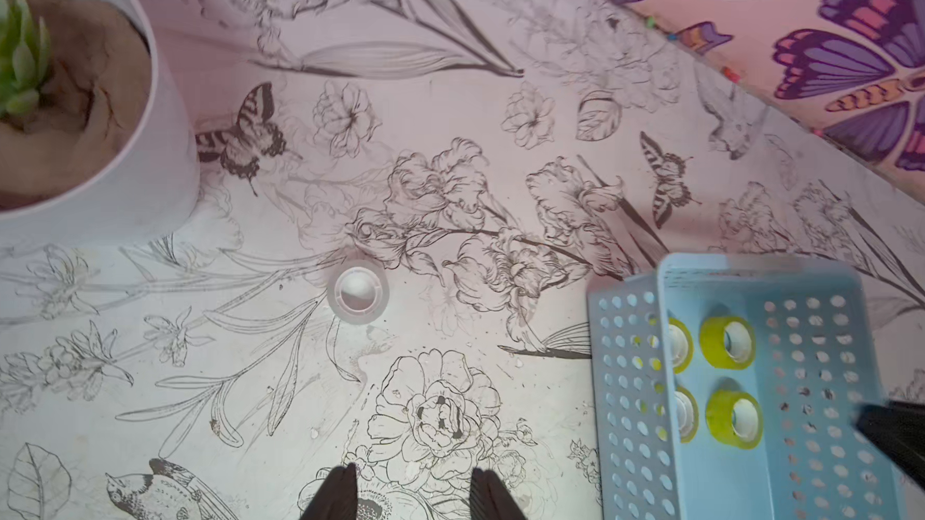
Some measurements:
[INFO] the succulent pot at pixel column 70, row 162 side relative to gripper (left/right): left
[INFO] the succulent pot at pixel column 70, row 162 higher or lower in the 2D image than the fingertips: higher
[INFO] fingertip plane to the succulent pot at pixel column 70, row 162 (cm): 11.1
